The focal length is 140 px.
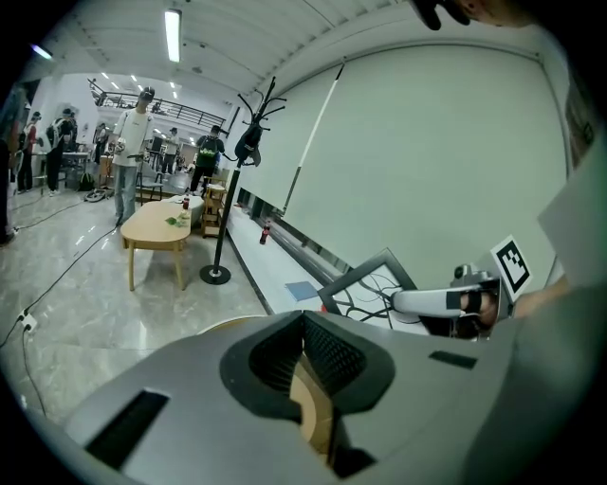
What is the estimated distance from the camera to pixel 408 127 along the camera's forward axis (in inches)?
22.60

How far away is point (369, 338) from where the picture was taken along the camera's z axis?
6.3cm

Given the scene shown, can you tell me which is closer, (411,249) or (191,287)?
(411,249)

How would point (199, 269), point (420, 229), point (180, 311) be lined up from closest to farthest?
point (420, 229), point (180, 311), point (199, 269)

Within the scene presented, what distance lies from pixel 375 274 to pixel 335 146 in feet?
3.613

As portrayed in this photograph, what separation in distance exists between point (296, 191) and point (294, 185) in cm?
8.4

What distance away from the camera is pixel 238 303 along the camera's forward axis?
107.4cm

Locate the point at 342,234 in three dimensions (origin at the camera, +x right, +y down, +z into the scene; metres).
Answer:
(0.241, -0.051, 0.867)

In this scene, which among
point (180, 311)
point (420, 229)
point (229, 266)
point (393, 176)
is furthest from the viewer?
point (229, 266)

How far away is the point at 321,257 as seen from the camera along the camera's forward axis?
4.091 feet

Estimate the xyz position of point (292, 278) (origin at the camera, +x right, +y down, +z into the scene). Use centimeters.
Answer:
(-8.2, 25.9, 102.8)

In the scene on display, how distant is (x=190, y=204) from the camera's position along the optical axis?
165.7 centimetres

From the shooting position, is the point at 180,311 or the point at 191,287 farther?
the point at 191,287

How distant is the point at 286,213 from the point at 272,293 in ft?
2.335

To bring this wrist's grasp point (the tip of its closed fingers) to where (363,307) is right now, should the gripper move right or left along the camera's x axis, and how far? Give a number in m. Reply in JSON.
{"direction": "right", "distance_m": 0.065}

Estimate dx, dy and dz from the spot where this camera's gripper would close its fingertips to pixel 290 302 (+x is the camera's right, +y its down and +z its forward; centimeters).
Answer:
(-8.7, 31.0, 71.8)

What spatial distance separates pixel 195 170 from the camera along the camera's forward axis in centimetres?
239.2

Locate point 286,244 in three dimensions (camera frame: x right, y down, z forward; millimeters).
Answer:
(-173, 22, 1461)

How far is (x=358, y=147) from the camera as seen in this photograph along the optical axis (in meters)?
0.807

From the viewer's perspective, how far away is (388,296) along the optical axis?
0.152 metres

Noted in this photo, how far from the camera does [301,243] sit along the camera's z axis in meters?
1.434

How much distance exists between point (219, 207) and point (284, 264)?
154.7 cm

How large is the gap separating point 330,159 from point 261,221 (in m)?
1.305

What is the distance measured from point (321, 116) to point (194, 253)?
1.928 m

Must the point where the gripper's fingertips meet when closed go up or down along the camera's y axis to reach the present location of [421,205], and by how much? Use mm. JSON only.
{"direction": "up", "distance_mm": 233}

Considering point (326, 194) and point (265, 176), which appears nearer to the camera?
point (326, 194)

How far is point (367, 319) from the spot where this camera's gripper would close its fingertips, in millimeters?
90
